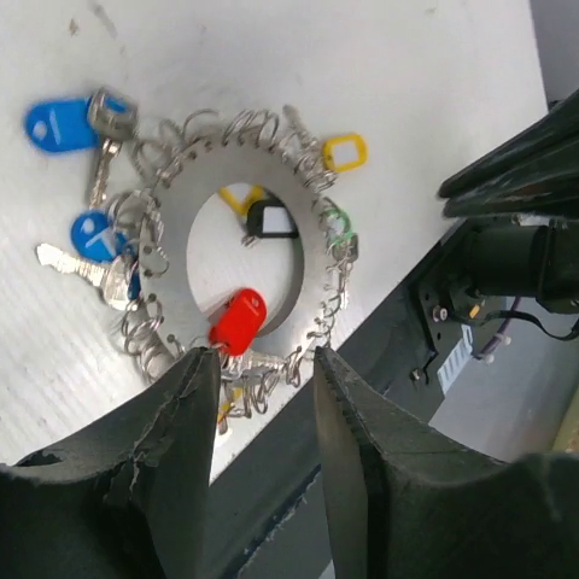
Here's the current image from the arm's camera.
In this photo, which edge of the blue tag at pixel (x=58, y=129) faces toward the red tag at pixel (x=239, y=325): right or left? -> right
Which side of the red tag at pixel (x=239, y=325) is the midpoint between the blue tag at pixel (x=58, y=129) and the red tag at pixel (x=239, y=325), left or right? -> left
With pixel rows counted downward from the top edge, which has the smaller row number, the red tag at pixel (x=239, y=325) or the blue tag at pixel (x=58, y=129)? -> the blue tag
